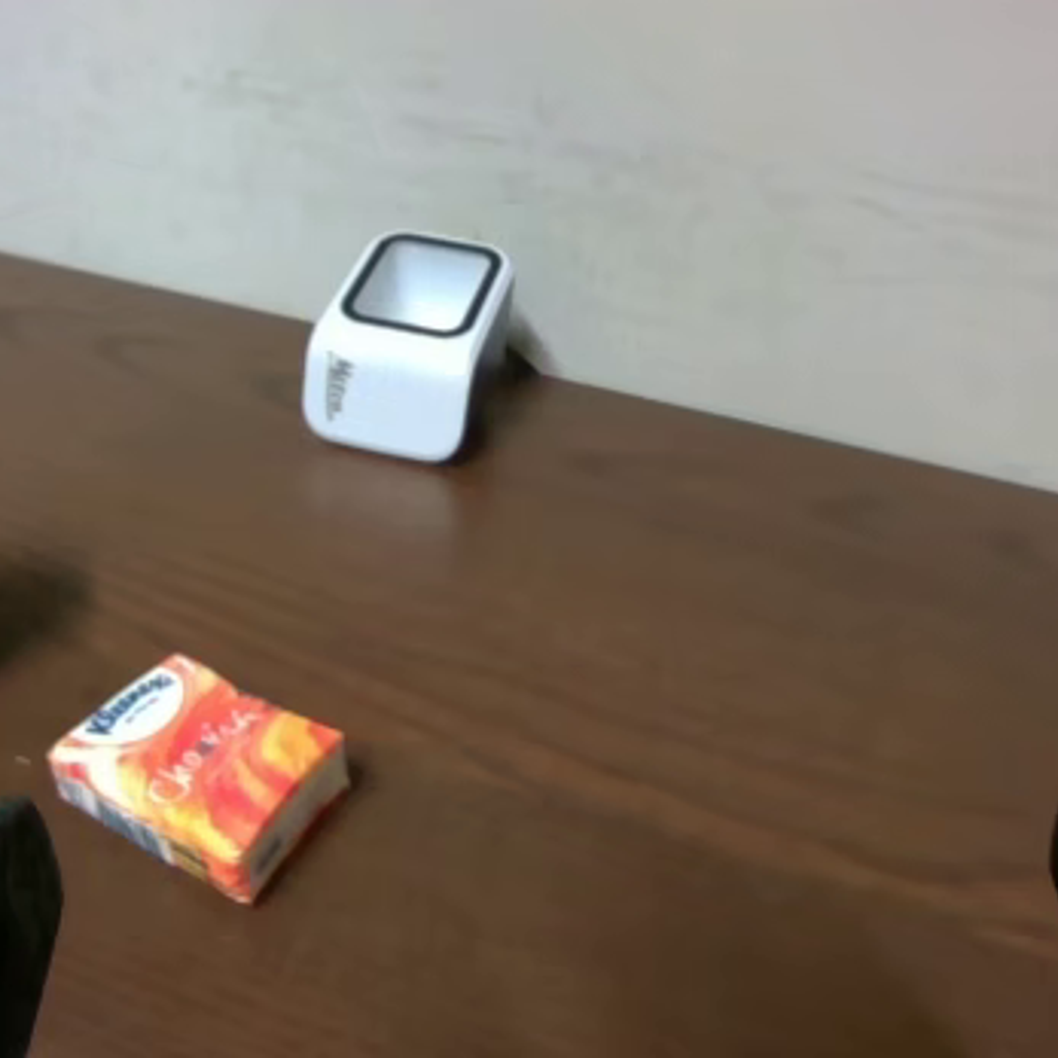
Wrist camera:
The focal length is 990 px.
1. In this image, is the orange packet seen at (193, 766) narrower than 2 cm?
Nope.
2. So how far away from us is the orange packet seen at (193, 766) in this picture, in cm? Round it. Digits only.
28
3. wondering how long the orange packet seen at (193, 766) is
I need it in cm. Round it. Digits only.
7
